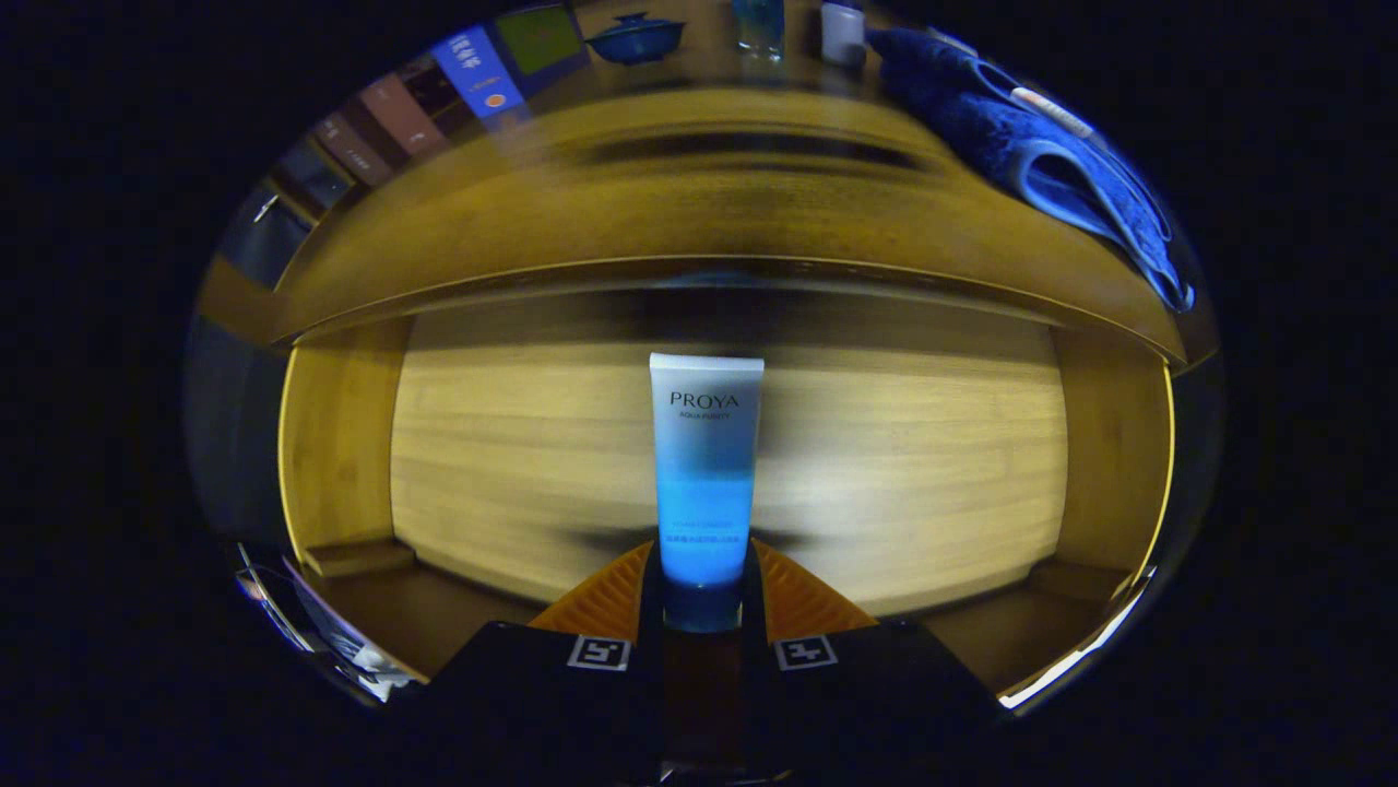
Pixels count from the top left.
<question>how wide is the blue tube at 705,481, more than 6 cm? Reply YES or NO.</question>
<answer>NO</answer>
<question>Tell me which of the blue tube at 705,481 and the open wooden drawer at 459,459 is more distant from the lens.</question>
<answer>The open wooden drawer.</answer>
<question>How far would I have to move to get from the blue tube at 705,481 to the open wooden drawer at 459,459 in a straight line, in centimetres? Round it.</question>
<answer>Straight line: 17 cm.</answer>
